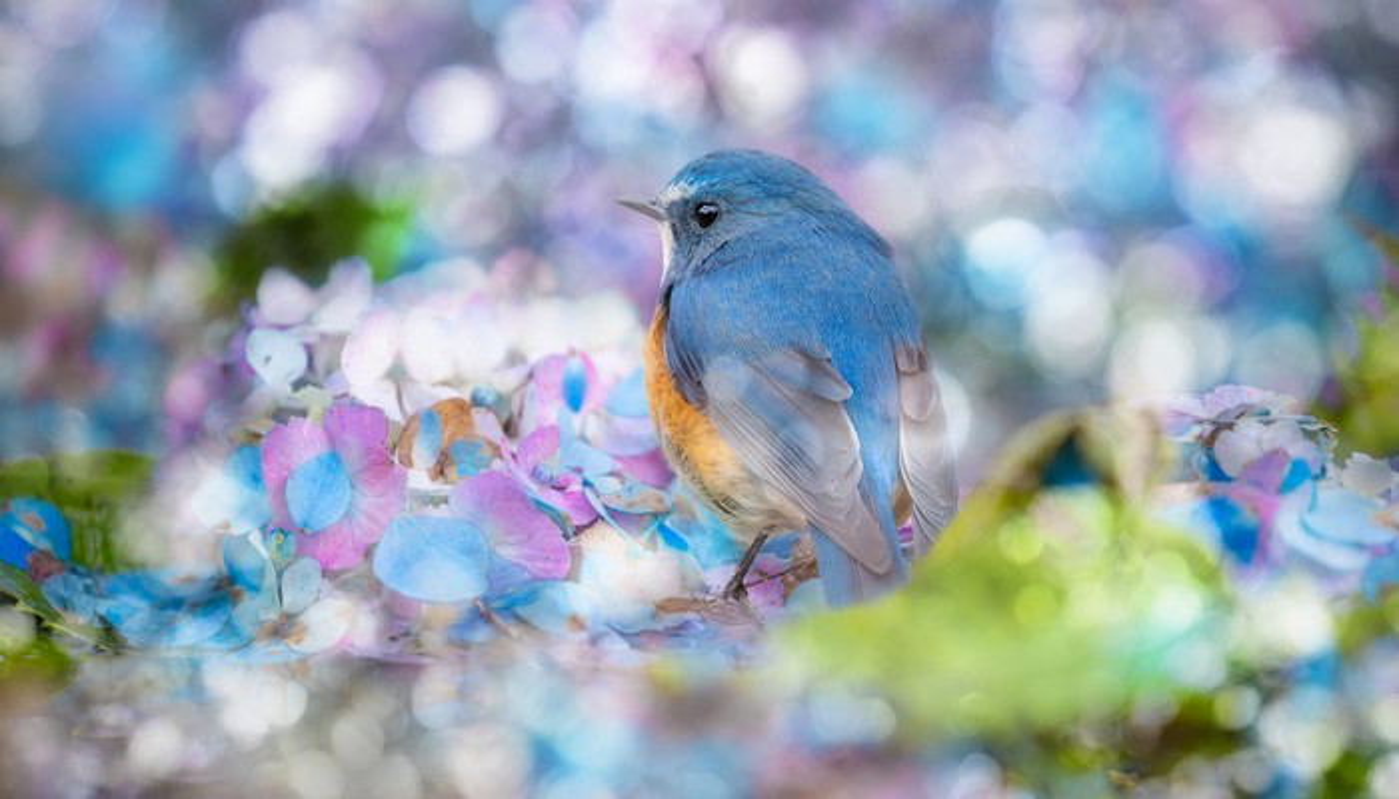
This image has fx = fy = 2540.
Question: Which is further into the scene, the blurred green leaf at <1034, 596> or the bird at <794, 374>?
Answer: bird

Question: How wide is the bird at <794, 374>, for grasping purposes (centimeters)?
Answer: 7.1

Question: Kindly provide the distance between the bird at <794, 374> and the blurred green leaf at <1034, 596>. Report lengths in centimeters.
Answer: 19.7

